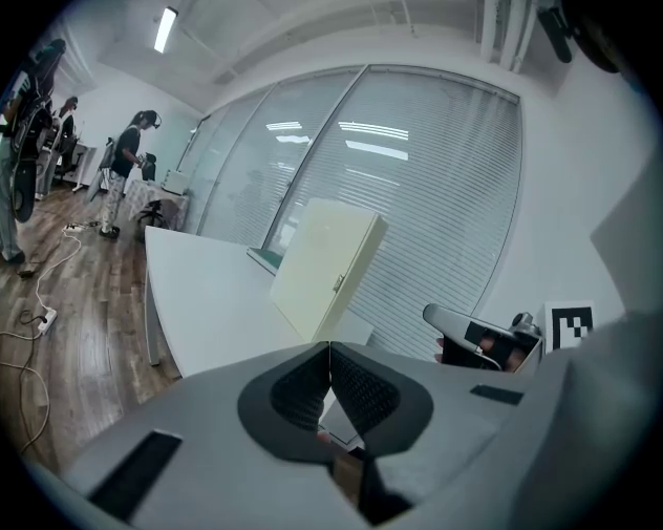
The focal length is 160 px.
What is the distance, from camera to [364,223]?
0.300 metres

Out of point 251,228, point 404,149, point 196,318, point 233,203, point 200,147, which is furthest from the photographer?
point 200,147

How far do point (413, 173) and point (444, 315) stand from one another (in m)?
0.685

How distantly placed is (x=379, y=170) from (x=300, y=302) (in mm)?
673

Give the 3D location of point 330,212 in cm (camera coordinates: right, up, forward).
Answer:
(-0.1, 12.4, 36.4)

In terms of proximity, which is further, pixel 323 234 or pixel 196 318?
pixel 323 234

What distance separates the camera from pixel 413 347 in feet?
1.825

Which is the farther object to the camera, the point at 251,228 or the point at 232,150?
the point at 232,150

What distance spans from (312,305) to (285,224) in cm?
64.2

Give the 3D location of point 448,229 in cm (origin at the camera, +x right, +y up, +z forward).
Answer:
(46.0, 14.1, 53.4)

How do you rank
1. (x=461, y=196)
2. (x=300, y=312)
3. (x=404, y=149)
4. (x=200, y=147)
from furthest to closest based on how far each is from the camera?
(x=200, y=147)
(x=404, y=149)
(x=461, y=196)
(x=300, y=312)

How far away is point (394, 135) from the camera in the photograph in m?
0.629

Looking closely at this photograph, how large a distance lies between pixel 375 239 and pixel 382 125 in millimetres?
789

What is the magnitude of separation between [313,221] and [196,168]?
258.8cm

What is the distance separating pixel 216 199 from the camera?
124.5cm

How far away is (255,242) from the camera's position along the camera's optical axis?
3.077 ft

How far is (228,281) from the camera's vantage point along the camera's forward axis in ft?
1.371

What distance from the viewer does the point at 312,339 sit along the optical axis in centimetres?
32.6

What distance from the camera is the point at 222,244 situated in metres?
0.684

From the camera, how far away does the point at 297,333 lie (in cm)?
35.6

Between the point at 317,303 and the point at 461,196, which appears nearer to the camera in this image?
the point at 317,303

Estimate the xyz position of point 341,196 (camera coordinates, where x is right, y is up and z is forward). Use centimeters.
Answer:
(4.8, 33.0, 72.9)

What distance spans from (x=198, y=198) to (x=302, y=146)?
4.952 feet
